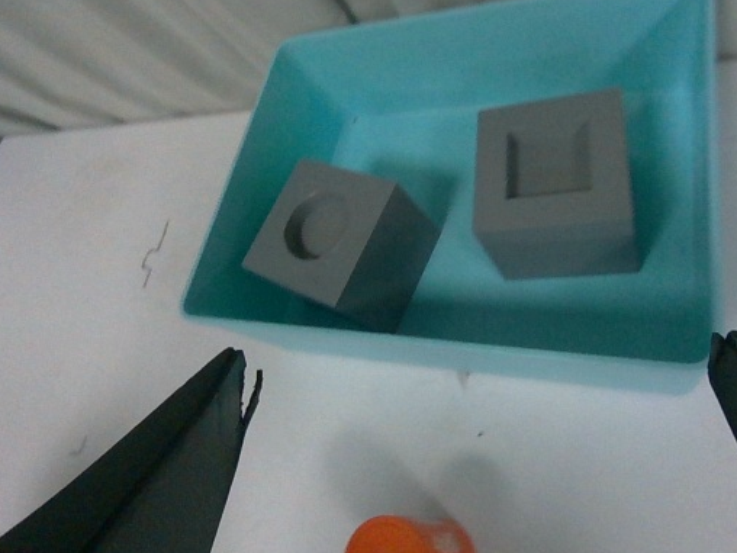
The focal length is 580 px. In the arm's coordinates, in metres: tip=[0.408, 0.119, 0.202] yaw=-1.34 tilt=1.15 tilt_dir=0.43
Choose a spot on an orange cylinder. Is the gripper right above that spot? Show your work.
Orange cylinder: pixel (411, 543)
Going straight down, the gripper lands at: (620, 523)
Offset right in the picture ≈ -0.092 m
Offset up in the picture ≈ -0.013 m
Picture right, in the arm's axes = (cos(yaw), sin(yaw)) = (cos(-1.34), sin(-1.34)) = (0.229, -0.973)
Picture up, in the arm's axes = (-sin(yaw), cos(yaw)) = (0.973, 0.229)
Move = offset right · picture right + offset up · picture up = -0.092 · (0.229, -0.973) + (-0.013) · (0.973, 0.229) = (-0.034, 0.087) m
Target = tip + move = (0.408, 0.119) + (-0.034, 0.087) = (0.374, 0.206) m
Length of the move = √((-0.034)² + 0.087²) = 0.093 m
Lined up (within 0.02 m)? 0.093 ≥ 0.02, so no
